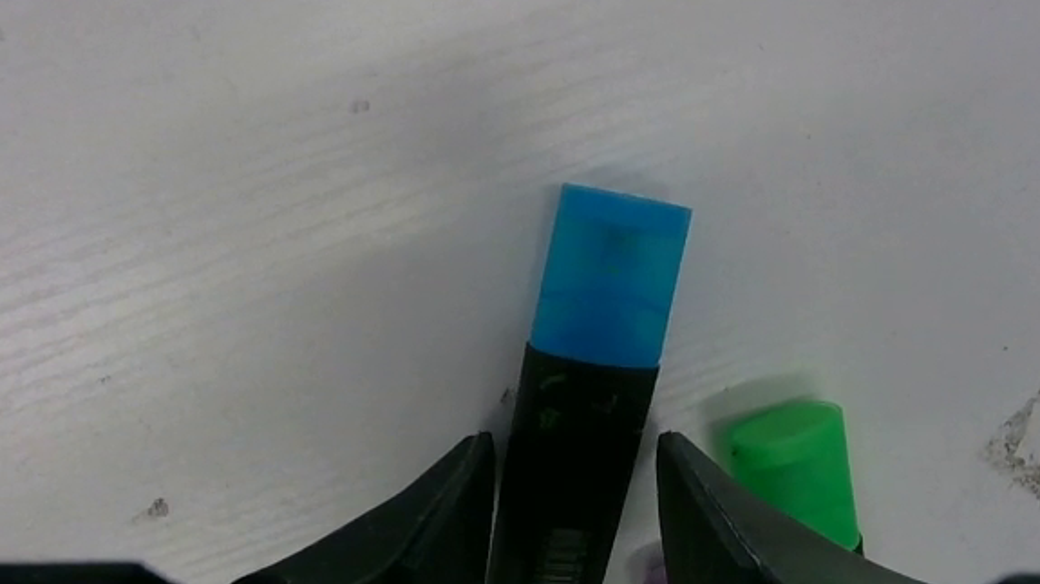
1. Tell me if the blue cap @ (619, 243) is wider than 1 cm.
Yep
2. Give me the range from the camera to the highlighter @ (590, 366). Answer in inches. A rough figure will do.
5 in
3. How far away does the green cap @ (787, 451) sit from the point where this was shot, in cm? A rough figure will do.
15 cm
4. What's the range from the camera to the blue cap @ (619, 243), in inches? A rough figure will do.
5 in
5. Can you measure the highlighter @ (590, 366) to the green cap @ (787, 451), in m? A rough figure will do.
0.05 m
